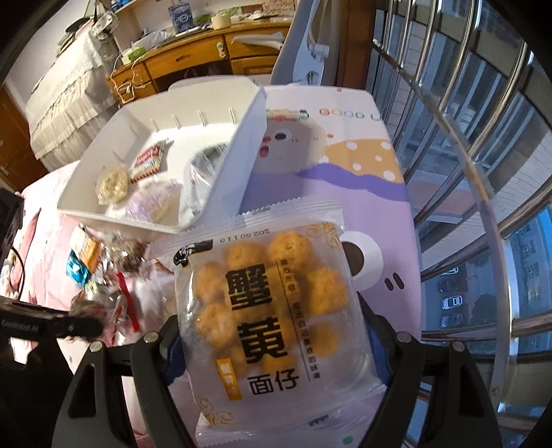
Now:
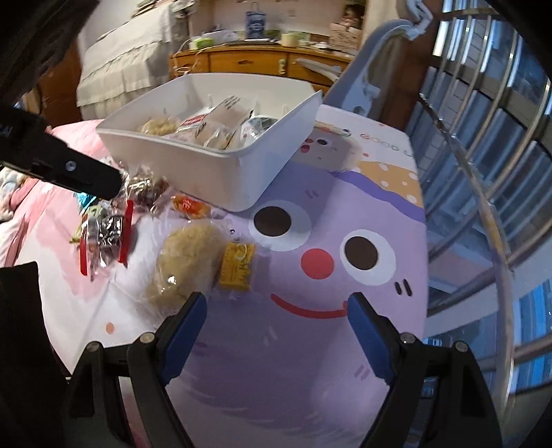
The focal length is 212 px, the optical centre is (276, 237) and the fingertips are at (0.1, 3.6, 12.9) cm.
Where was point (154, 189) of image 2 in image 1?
[134, 255]
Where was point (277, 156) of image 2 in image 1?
[235, 190]
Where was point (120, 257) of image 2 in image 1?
[133, 327]
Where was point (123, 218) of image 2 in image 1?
[121, 293]
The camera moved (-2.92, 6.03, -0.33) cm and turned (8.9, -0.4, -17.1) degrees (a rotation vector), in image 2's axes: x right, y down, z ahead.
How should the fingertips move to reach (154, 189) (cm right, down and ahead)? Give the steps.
Match in image 1: (134, 255)
Lens distortion: significant, but it mostly cancels in the depth
Without the rotation = (134, 255) rotated by (-8.9, 0.4, 17.1) degrees = (131, 245)
Shift in y = 245 - 189 = 56 px
Pixels from centre = 245 - 237 = 8 px
Depth = (focal length * move down - pixels from centre * move ahead) / shift = (212 * 6.03 - 8 * (-0.33)) / 56 = (1278.36 - (-2.64)) / 56 = 1281 / 56 = 22.9 cm
Right of the camera ≈ -15.3 cm
Down from the camera ≈ -6.0 cm
Offset = (right, down, depth) - fingertips = (-15.3, -6.0, 22.9) - (0.1, 3.6, 12.9) = (-15.4, -9.6, 10.0) cm
If I closed now, would that point be between the fingertips? no
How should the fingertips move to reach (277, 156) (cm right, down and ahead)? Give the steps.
Match in image 1: (235, 190)
Lens distortion: small
Without the rotation = (235, 190) rotated by (-8.9, 0.4, 17.1) degrees = (248, 214)
Shift in y = 214 - 156 = 58 px
Pixels from centre = 214 - 237 = -23 px
Depth = (focal length * move down - pixels from centre * move ahead) / shift = (212 * 6.03 - (-23) * (-0.33)) / 58 = (1278.36 - 7.59) / 58 = 1270.77 / 58 = 21.9 cm
Right of the camera ≈ 0.1 cm
Down from the camera ≈ -8.8 cm
Offset = (right, down, depth) - fingertips = (0.1, -8.8, 21.9) - (0.1, 3.6, 12.9) = (0.0, -12.4, 9.0) cm
If I closed now, would that point be between the fingertips? no
